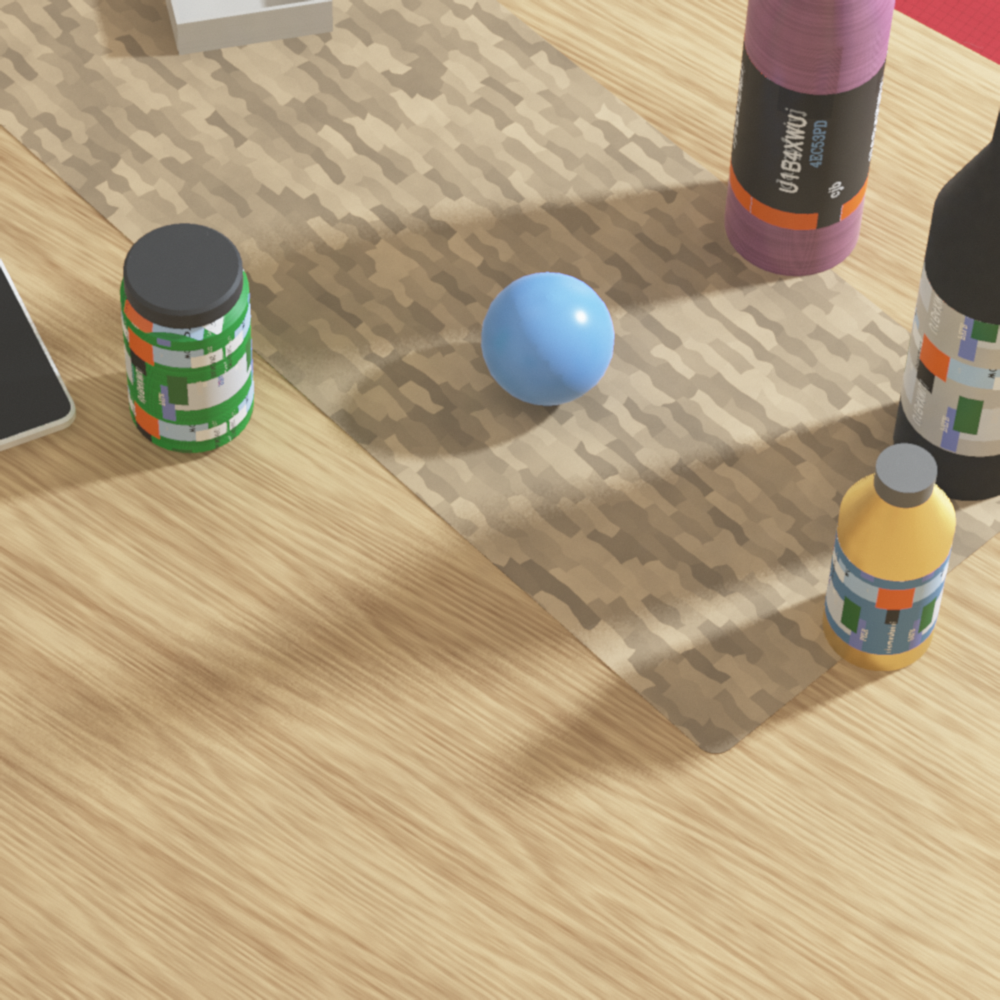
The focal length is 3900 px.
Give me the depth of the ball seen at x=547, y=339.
205 cm
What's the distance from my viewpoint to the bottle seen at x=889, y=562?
193 cm
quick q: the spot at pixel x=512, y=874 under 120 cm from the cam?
no
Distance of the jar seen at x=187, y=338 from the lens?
199 cm
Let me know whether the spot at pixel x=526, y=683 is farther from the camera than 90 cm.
yes
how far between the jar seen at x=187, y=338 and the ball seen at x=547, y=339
19 cm
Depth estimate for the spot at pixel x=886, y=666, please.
200 cm
